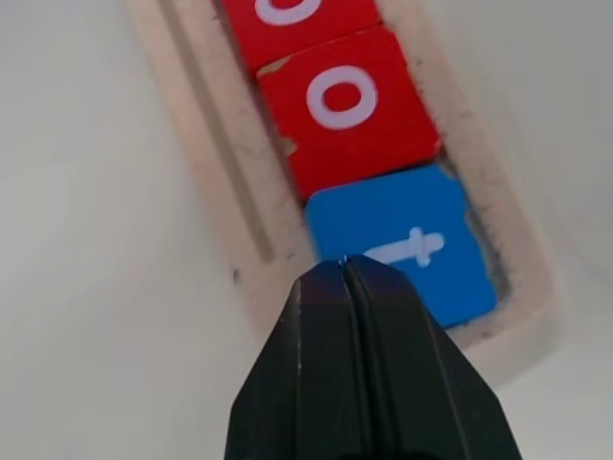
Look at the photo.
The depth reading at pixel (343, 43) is 11.7 cm.
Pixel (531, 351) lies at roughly 11.5 cm from the camera.
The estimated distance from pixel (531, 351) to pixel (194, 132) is 8.4 cm.
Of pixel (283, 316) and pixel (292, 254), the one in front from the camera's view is pixel (283, 316).
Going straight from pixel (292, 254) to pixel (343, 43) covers 4.6 cm.
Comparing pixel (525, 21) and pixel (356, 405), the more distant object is pixel (525, 21).
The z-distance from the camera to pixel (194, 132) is 11.8 cm.
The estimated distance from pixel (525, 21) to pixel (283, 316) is 10.0 cm.
